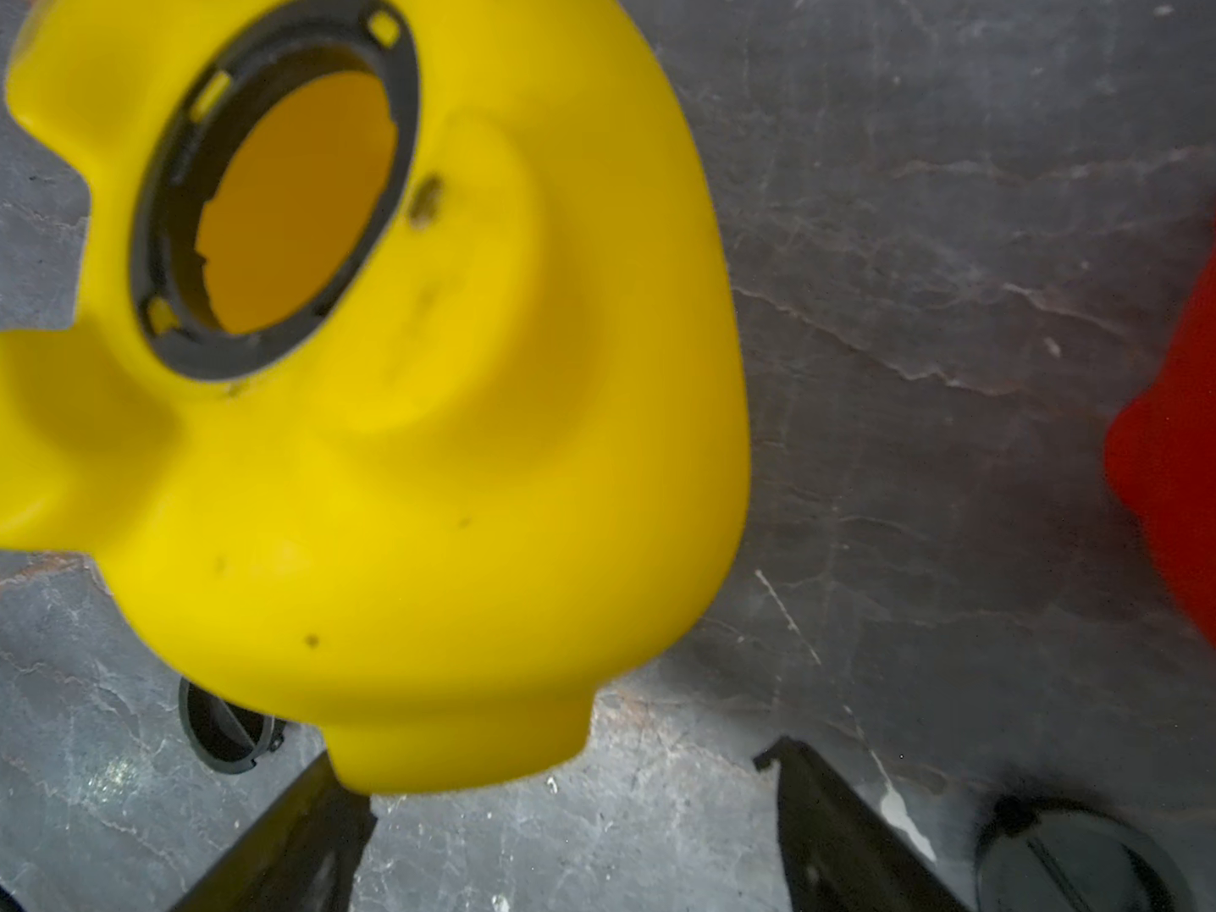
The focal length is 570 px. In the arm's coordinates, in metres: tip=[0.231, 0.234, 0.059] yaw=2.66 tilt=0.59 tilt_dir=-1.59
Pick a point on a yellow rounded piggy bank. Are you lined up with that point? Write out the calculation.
Yellow rounded piggy bank: at (429, 469)
Going straight down, the gripper lands at: (625, 674)
Error right in the picture: about 0.002 m
Error up in the picture: about 0.046 m
Picture right, in the arm's axes = (cos(yaw), sin(yaw)) = (cos(2.66), sin(2.66)) = (-0.886, 0.463)
Picture up, in the arm's axes = (-sin(yaw), cos(yaw)) = (-0.463, -0.886)
Move = error right * picture right + error up * picture up = 0.002 * (-0.886, 0.463) + 0.046 * (-0.463, -0.886) = (-0.023, -0.040) m
Target = tip + move = (0.231, 0.234) + (-0.023, -0.040) = (0.208, 0.194) m
Distance to move = sqrt((-0.023)^2 + (-0.040)^2) = 0.046 m
Lined up (within 0.02 m)? 0.046 >= 0.02, so no
